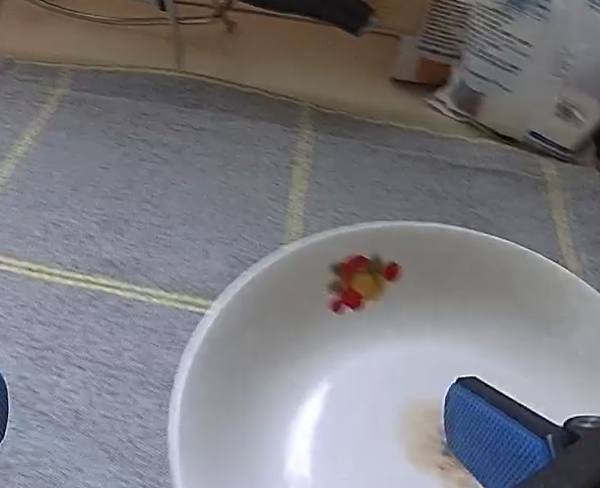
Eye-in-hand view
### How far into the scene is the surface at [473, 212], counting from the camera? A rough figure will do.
35 centimeters

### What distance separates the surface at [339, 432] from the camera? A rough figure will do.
23 centimeters

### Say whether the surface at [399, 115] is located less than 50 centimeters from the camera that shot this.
yep

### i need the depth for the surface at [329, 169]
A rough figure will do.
35 centimeters

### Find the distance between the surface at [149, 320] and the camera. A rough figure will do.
27 centimeters

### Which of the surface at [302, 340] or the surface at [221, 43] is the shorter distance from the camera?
the surface at [302, 340]

